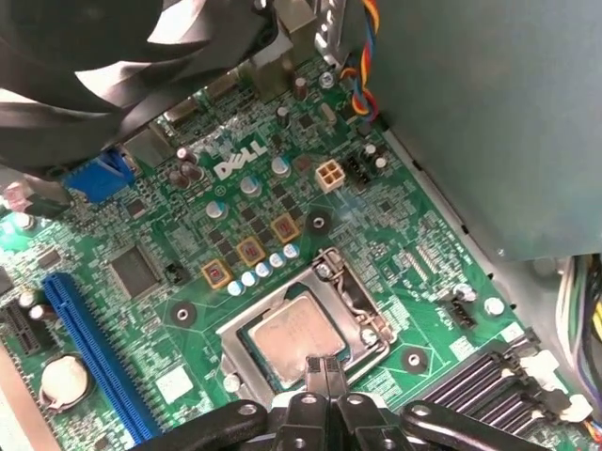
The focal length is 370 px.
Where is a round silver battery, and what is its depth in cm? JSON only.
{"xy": [65, 379], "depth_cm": 16.0}
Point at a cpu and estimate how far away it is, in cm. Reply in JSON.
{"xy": [299, 336], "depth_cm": 16.2}
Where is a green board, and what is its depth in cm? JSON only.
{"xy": [189, 283], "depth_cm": 17.1}
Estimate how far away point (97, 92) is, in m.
0.120
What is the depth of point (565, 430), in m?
0.161
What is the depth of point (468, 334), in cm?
16.8
